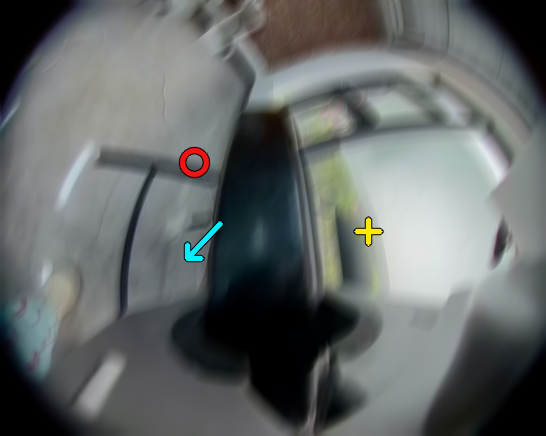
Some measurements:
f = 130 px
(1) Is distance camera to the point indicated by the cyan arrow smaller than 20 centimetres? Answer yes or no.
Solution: no
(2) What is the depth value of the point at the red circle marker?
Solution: 58.6 centimetres
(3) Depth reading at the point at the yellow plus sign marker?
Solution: 60.2 centimetres
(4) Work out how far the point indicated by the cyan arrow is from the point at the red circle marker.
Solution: 48.7 centimetres
